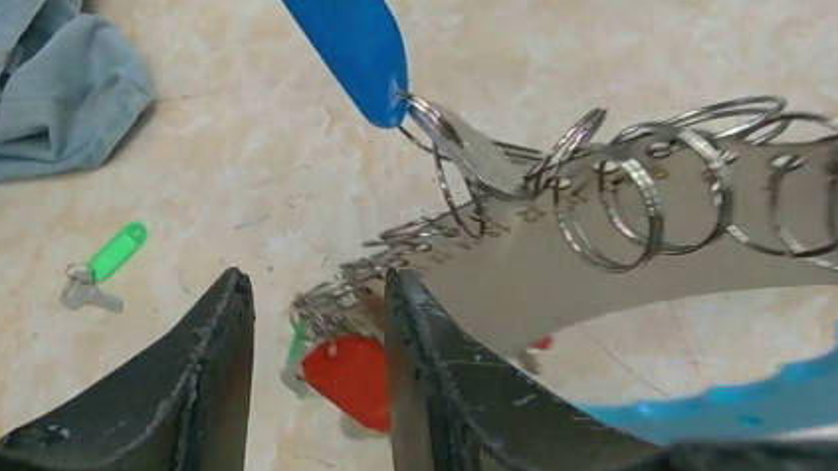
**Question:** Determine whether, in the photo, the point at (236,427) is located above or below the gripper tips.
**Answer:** In the photo, the point at (236,427) is below the gripper tips.

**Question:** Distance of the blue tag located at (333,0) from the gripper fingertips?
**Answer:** Around 0.063 m to the blue tag located at (333,0).

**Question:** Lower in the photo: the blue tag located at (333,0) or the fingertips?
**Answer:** In the photo, the fingertips appear lower than the blue tag located at (333,0).

